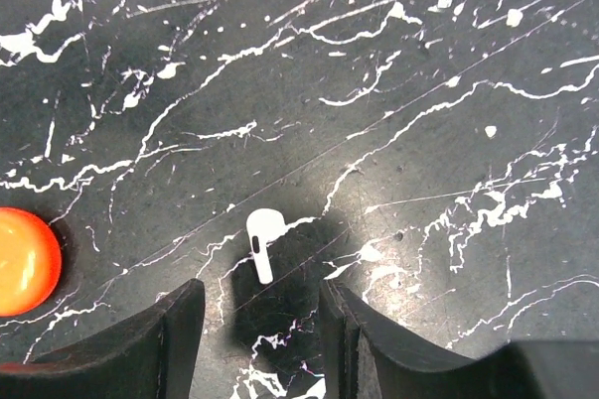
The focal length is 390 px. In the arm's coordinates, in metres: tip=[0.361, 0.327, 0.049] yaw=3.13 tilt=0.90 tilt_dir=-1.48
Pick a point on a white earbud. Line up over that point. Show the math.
White earbud: at (264, 223)
Where the gripper would land: (269, 280)
Gap right in the image ≈ -0.002 m
Gap up in the image ≈ 0.025 m
Image right, in the arm's axes = (cos(yaw), sin(yaw)) = (cos(3.13), sin(3.13)) = (-1.000, 0.012)
Image up, in the arm's axes = (-sin(yaw), cos(yaw)) = (-0.012, -1.000)
Move = gap right × image right + gap up × image up = -0.002 × (-1.000, 0.012) + 0.025 × (-0.012, -1.000) = (0.002, -0.025) m
New position = tip + move = (0.361, 0.327) + (0.002, -0.025) = (0.363, 0.302) m
Distance to move = √(0.002² + (-0.025)²) = 0.025 m
Lined up before moving (within 0.02 m)? 0.025 ≥ 0.02, so no
